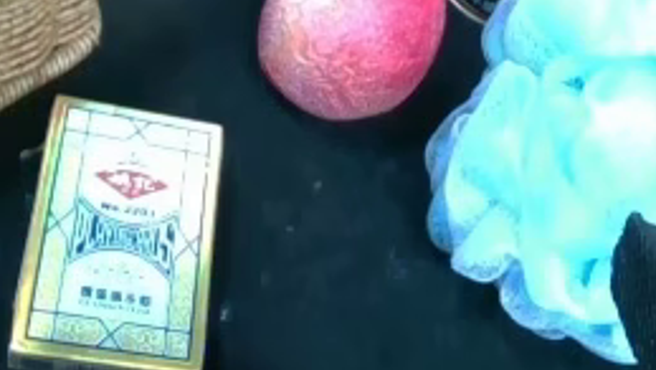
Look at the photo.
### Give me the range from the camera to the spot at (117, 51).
Around 32.3 cm.

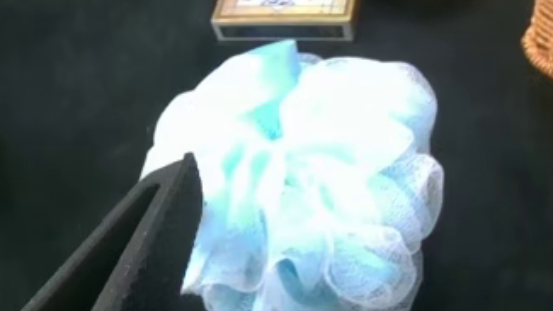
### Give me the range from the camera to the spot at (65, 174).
Around 37.2 cm.

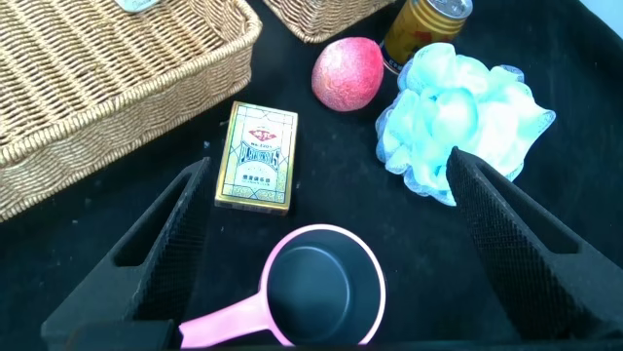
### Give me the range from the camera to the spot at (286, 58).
Around 34.4 cm.

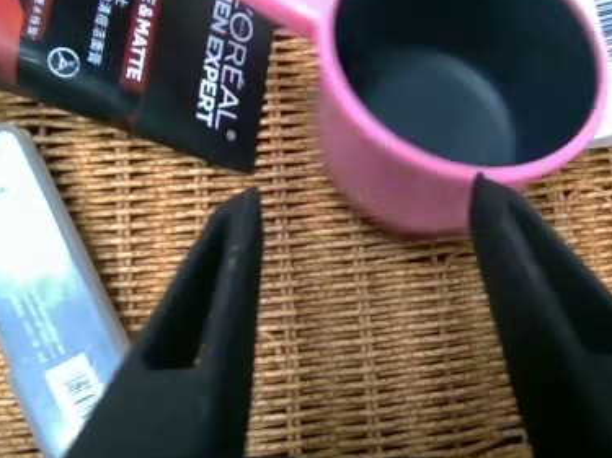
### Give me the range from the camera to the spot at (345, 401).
Around 19.4 cm.

